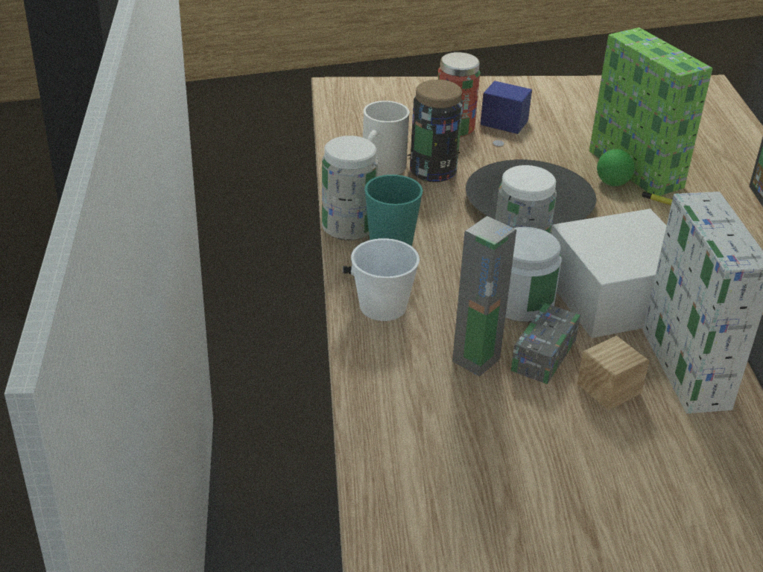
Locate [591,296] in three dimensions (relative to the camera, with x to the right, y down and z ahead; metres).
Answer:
(0.264, 0.014, 1.355)

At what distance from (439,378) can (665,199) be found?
0.55 meters

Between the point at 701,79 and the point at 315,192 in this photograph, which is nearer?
the point at 701,79

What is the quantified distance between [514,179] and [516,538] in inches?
20.20

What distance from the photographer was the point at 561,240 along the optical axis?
1.41 m

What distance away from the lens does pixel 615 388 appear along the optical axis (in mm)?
1252

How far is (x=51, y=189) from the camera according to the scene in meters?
3.21

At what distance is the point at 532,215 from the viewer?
142.5 cm

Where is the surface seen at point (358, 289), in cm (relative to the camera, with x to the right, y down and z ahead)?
(-2.9, 0.4, 137.7)

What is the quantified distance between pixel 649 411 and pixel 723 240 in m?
0.22

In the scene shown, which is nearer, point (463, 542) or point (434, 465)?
point (463, 542)

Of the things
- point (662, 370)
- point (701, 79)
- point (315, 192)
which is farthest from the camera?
point (315, 192)

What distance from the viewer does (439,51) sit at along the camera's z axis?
4.06 meters

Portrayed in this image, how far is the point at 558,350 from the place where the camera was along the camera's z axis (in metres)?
1.30

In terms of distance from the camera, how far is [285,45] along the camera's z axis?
384.7cm

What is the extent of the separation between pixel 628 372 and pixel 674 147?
0.50 meters

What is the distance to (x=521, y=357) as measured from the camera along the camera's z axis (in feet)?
4.27
